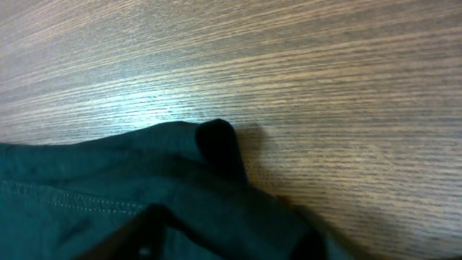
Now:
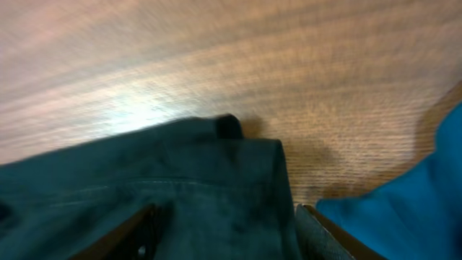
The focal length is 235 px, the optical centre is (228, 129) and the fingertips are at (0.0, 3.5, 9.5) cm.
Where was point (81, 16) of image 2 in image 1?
[83, 13]
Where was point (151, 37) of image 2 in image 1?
[156, 42]
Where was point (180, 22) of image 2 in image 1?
[191, 25]
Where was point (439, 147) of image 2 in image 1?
out of view
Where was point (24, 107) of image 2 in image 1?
[16, 111]
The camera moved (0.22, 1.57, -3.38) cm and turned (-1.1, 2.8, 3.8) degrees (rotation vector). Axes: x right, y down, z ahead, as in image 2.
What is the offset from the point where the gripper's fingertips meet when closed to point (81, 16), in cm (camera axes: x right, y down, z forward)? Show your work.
In image 1: (83, 13)
Lens distortion: small
Without the rotation = (83, 13) rotated by (1.1, -2.8, -3.8) degrees = (57, 14)
Shift in x = 57 - 81 = -24 px
Pixels from centre = 57 - 228 = -171 px
Depth = (focal length * move right - pixels from centre * move ahead) / shift = (235 * 0.22 - (-171) * (-3.38)) / (-24) = (51.7 - 577.98) / (-24) = -526.28 / (-24) = 21.9 cm
Right of the camera: about -13.9 cm
Down from the camera: about -10.7 cm
From the fingertips = (right, down, depth) - fingertips = (-13.9, -10.7, 21.9) - (0.0, 3.5, 9.5) = (-13.9, -14.2, 12.4) cm
Is that point where the fingertips would close? no
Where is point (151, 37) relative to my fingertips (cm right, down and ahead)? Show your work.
In image 1: (156, 42)
Lens distortion: small
Without the rotation = (156, 42) rotated by (1.1, -2.8, -3.8) degrees = (137, 41)
Shift in x = 137 - 151 = -14 px
Pixels from centre = 137 - 228 = -91 px
Depth = (focal length * move right - pixels from centre * move ahead) / shift = (235 * 0.22 - (-91) * (-3.38)) / (-14) = (51.7 - 307.58) / (-14) = -255.88 / (-14) = 18.3 cm
Right of the camera = (x - centre x) * depth / focal length = (151 - 228) * 18.3 / 235 = -6.0 cm
Down from the camera = (y - centre y) * depth / focal length = (37 - 129) * 18.3 / 235 = -7.2 cm
From the fingertips = (right, down, depth) - fingertips = (-6.0, -7.2, 18.3) - (0.0, 3.5, 9.5) = (-6.0, -10.7, 8.8) cm
Is that point where the fingertips would close? no
